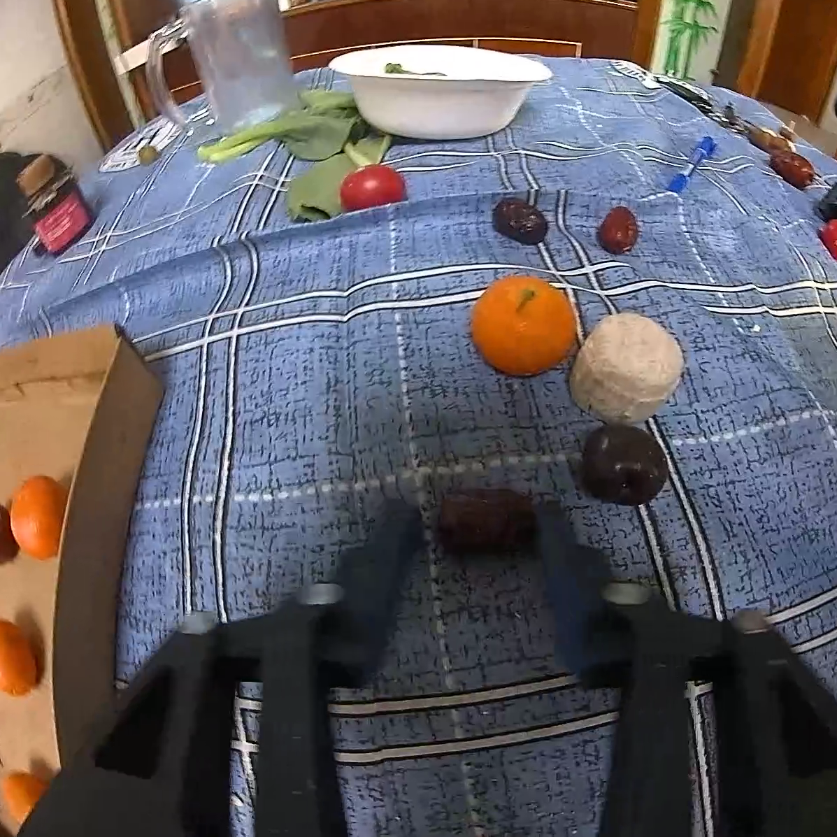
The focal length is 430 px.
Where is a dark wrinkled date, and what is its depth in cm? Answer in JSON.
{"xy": [477, 519], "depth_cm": 11.5}
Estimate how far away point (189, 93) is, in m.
0.67
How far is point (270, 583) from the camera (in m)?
0.11
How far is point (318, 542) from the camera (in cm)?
11.9
